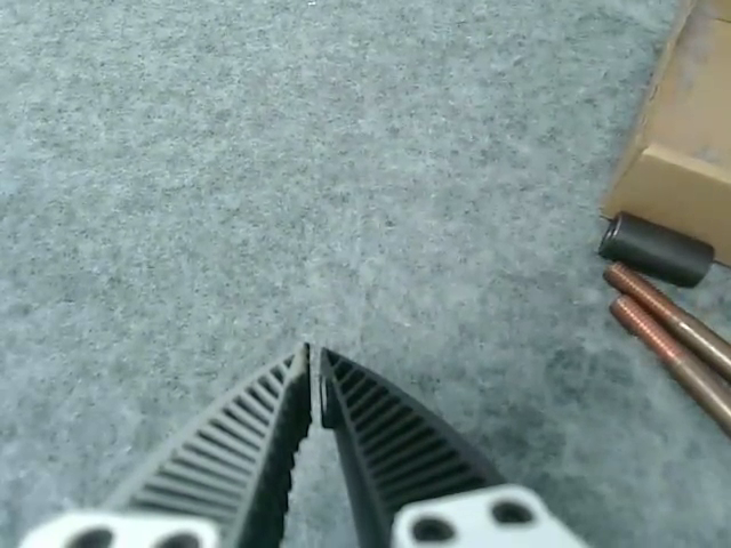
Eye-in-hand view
The breadth of the sleeve near (x=657, y=247) is about 2 cm.
